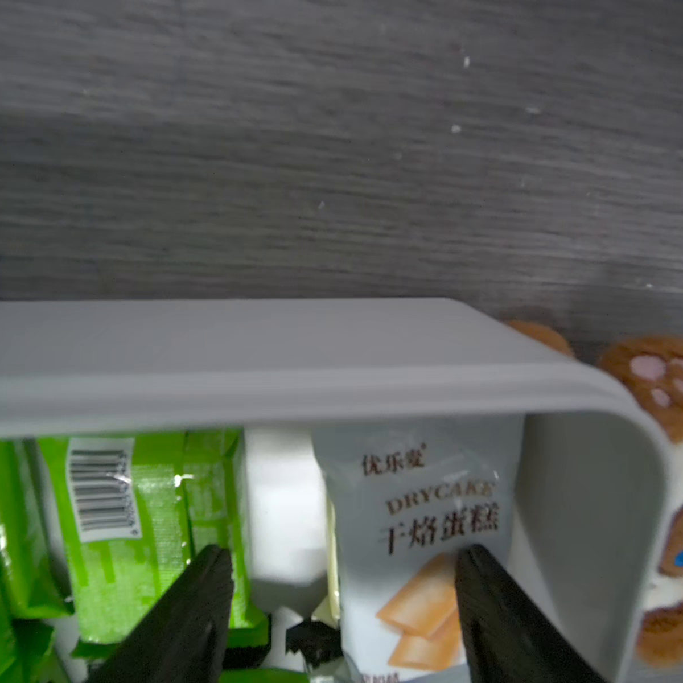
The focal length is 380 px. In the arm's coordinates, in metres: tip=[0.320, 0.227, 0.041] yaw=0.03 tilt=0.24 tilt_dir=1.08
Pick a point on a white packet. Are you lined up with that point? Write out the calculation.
White packet: pixel (422, 521)
Going straight down, the gripper lands at: (358, 561)
Offset right in the picture ≈ 0.013 m
Offset up in the picture ≈ 0.015 m
Picture right, in the arm's axes = (cos(yaw), sin(yaw)) = (cos(0.03), sin(0.03)) = (1.000, 0.030)
Picture up, in the arm's axes = (-sin(yaw), cos(yaw)) = (-0.030, 1.000)
Move = offset right × picture right + offset up × picture up = 0.013 × (1.000, 0.030) + 0.015 × (-0.030, 1.000) = (0.013, 0.015) m
Goal = tip + move = (0.320, 0.227) + (0.013, 0.015) = (0.333, 0.242) m
Length of the move = √(0.013² + 0.015²) = 0.01985 m
Lined up (within 0.02 m)? 0.01985 < 0.02, so yes
